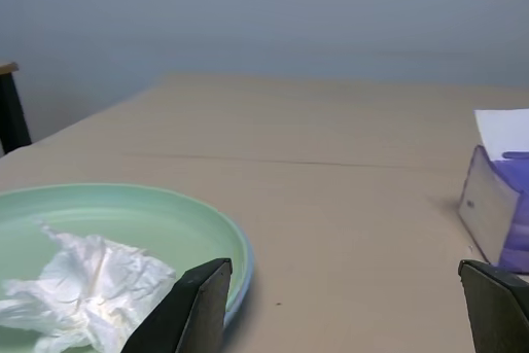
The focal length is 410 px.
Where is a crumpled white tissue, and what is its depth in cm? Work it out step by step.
Pixel: (81, 291)
Endpoints: (33, 350), (116, 242)
Apparent size = √((116 - 33)² + (350 - 242)²) = 136 px
Actual size ≈ 5.6 cm
Depth = focal length · actual size / apparent size = 410 · 5.6 / 136 = 16.9 cm
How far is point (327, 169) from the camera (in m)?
0.418
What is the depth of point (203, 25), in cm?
122.3
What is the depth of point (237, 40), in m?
1.240
